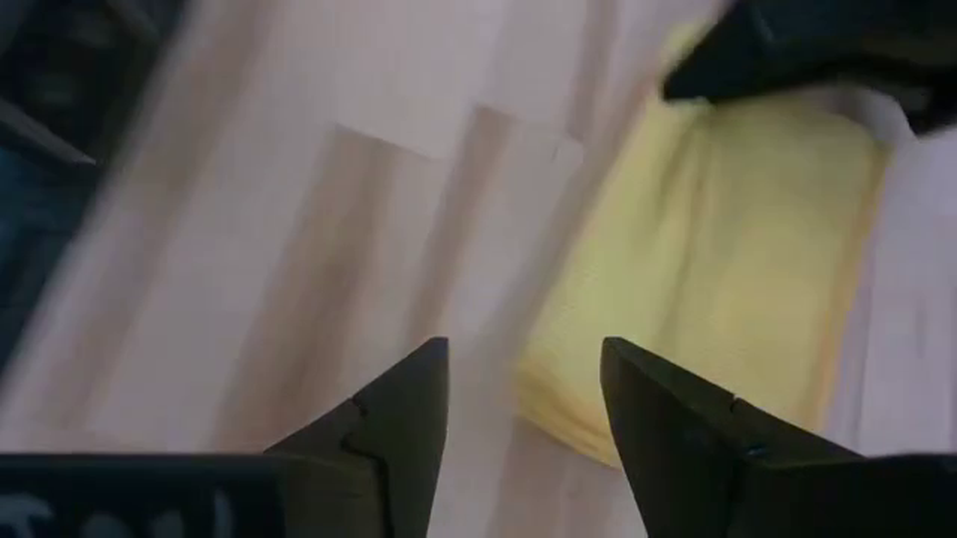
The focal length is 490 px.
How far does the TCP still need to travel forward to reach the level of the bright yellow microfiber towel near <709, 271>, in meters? 0.076 m.
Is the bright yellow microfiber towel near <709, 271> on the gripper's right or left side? Right.
